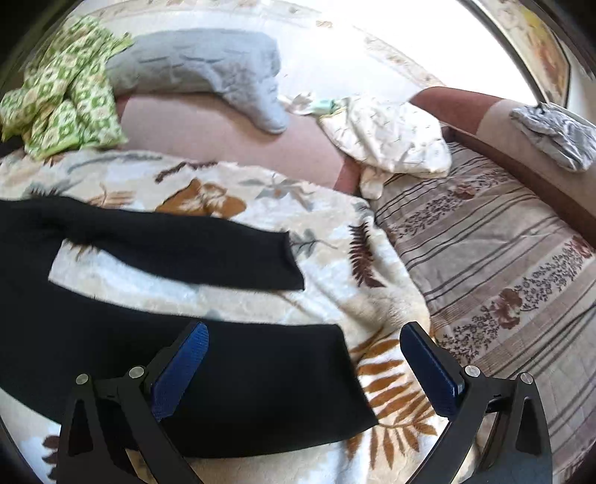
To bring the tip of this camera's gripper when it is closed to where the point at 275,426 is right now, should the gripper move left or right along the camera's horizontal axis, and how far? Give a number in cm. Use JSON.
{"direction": "left", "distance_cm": 2.0}

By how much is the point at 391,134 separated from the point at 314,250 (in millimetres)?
401

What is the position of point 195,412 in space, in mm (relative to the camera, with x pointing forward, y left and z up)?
(113, 71, -103)

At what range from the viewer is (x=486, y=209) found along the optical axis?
1.039 ft

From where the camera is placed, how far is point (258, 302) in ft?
0.73

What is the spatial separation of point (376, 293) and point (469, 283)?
16.6cm

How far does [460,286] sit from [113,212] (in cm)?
47.3

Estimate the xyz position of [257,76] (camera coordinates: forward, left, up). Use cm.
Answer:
(38.5, 10.1, 39.7)

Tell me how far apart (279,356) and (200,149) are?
509mm

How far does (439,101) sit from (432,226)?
534mm

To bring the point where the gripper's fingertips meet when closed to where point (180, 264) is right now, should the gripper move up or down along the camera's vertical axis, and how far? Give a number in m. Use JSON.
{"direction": "up", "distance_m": 0.028}

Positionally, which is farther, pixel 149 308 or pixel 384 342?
pixel 384 342

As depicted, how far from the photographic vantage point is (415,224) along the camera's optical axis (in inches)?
16.61

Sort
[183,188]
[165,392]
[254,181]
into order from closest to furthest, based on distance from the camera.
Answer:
[165,392], [183,188], [254,181]

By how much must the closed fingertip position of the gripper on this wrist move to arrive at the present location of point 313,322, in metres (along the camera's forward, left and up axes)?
(0.096, -0.009, -0.030)

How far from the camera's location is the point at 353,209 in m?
0.52

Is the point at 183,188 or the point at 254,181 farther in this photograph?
the point at 254,181

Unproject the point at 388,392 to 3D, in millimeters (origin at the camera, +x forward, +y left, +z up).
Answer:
(173, -77, -125)

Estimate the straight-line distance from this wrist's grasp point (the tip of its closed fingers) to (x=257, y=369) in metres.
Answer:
0.06

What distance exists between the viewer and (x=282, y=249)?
0.27 meters

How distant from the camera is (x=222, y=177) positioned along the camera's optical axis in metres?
0.42

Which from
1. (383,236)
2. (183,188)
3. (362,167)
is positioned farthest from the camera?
(362,167)

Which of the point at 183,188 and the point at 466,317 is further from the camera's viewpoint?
the point at 183,188

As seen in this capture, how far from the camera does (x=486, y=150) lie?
0.39 metres

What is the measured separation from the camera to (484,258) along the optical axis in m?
0.27

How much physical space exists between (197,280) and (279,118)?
424 millimetres

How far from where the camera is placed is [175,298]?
187 millimetres
